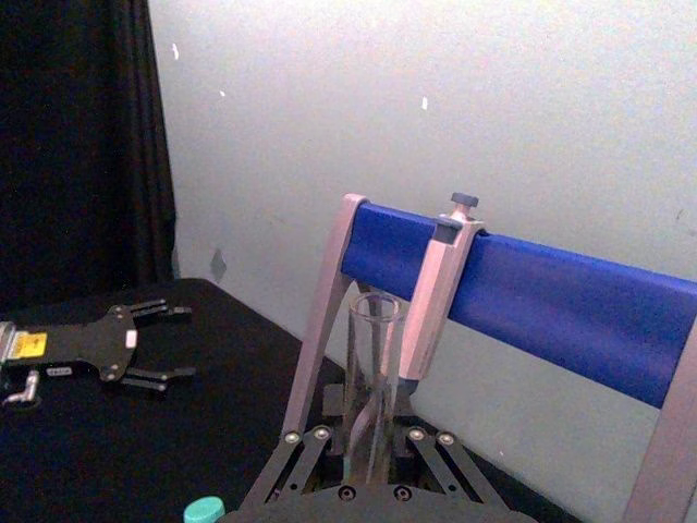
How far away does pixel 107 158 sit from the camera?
0.89 m

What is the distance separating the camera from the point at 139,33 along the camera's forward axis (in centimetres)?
86.4

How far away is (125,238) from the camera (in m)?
0.96

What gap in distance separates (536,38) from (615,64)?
69 millimetres

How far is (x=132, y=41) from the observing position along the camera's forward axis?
85.8 cm

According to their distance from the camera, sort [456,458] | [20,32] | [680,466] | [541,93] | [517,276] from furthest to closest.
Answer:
[20,32] > [541,93] > [517,276] > [680,466] > [456,458]

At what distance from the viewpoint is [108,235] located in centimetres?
93.0

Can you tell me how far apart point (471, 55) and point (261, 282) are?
499mm

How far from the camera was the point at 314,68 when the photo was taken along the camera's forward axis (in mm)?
557

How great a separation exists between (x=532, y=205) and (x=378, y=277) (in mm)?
155

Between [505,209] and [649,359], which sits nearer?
[649,359]

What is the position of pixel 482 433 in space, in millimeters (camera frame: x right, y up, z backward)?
(147, -184, -459)

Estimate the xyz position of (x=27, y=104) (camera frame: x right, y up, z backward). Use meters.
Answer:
(-0.583, 0.289, -0.779)

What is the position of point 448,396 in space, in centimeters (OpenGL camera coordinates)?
(11.6, -15.2, -48.5)

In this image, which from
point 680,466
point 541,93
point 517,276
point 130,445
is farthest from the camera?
point 130,445

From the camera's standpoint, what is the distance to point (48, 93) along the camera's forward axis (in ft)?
2.62

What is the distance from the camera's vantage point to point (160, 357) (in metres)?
0.61

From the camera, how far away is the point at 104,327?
0.39 meters

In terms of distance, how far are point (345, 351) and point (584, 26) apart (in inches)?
17.99

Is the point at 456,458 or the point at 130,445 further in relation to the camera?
the point at 130,445

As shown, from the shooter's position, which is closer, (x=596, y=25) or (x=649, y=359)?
(x=649, y=359)

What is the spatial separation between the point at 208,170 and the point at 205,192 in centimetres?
4.7

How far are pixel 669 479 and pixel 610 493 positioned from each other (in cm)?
20.0
